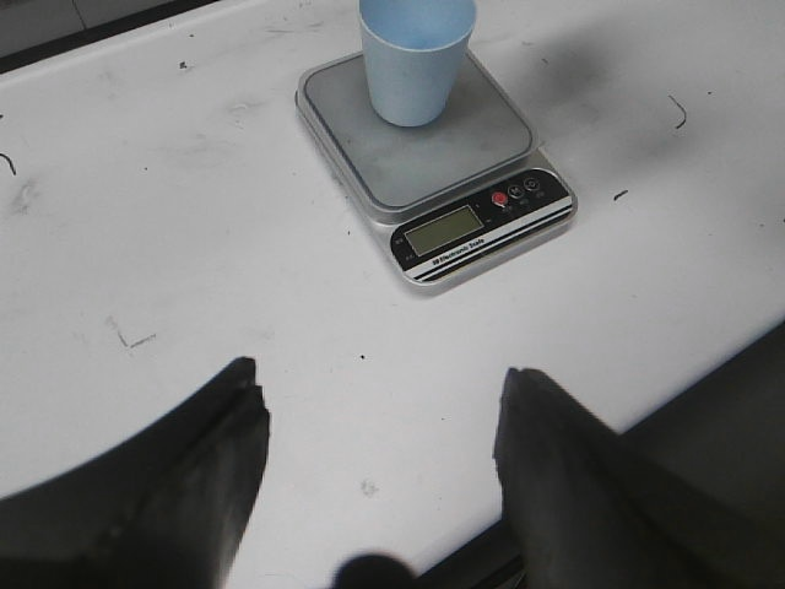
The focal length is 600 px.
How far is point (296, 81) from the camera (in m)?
0.511
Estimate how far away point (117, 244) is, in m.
0.427
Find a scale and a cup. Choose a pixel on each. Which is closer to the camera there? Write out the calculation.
Scale: at (456, 193), depth ≈ 42.8 cm
Cup: at (418, 76), depth ≈ 38.5 cm
Depths: 38.5 < 42.8
Closer: cup
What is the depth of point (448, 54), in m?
0.373
